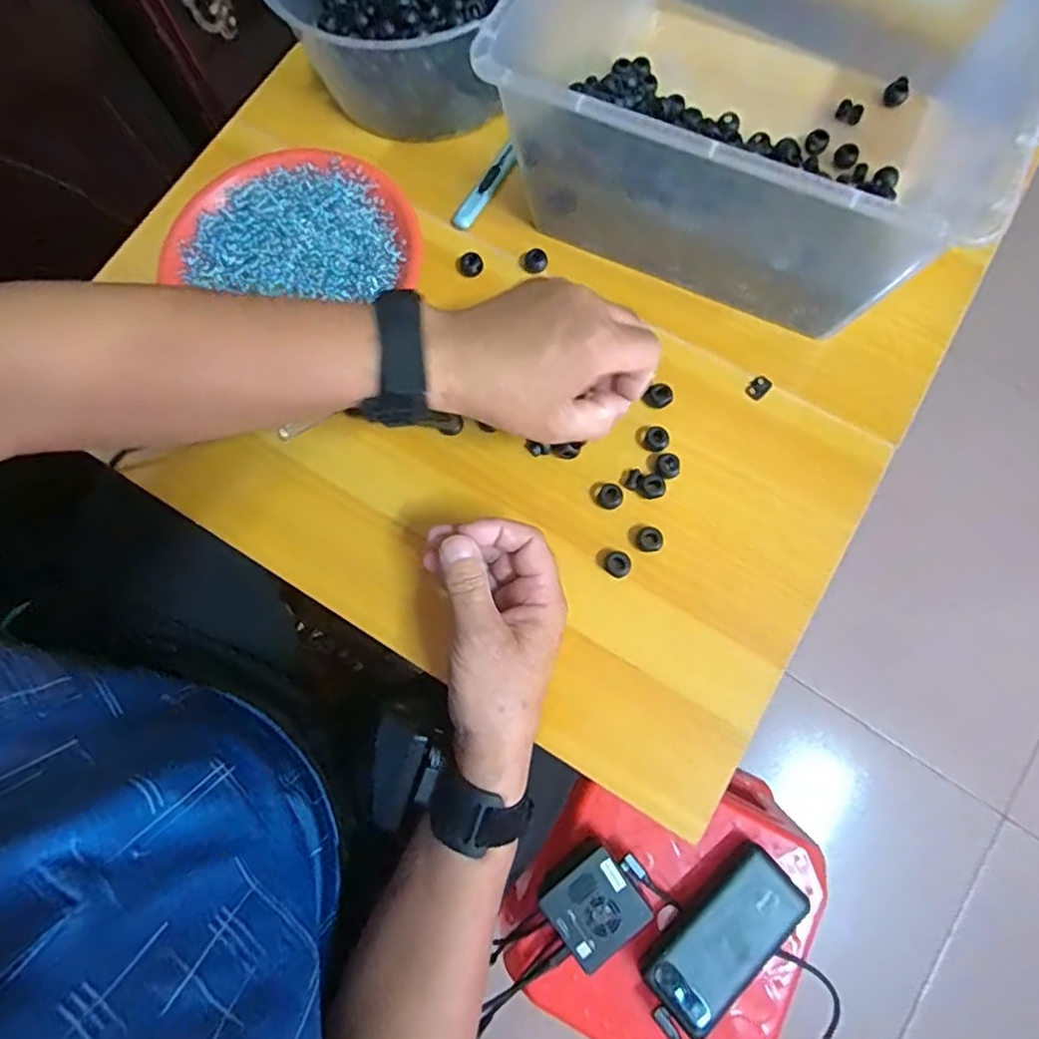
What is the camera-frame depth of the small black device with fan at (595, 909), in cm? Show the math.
Edge pixels: (565, 869), (625, 944)
Actual size across the line of sight: about 8.8 cm
Apparent size = sqrt((625 - 565)^2 + (944 - 869)^2) = 96 px
Focal length: about 600 px
Distance = focal length * actual size / apparent size = 600 * 8.8 / 96 = 55.0 cm
